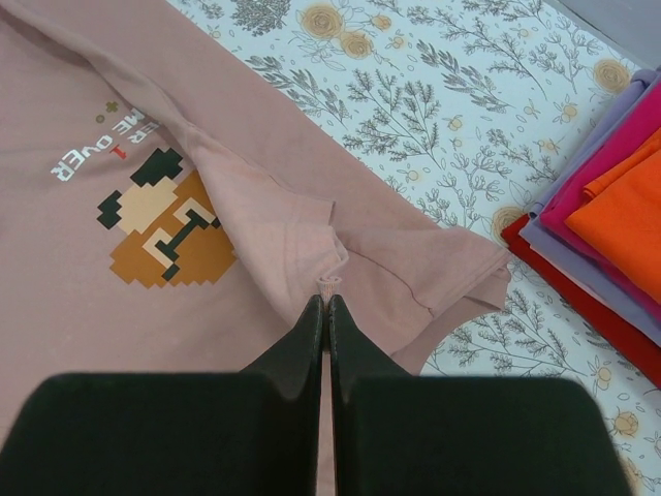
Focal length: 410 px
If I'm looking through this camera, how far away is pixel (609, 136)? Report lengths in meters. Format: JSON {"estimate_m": 0.303}
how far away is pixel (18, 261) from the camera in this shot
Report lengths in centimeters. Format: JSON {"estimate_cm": 30.5}
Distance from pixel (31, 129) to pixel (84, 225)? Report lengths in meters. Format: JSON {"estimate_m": 0.098}
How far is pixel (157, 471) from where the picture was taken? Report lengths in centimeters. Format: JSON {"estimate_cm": 2.9}
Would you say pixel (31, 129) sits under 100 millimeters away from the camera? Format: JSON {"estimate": false}
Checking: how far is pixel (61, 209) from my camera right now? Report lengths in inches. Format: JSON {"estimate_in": 12.5}
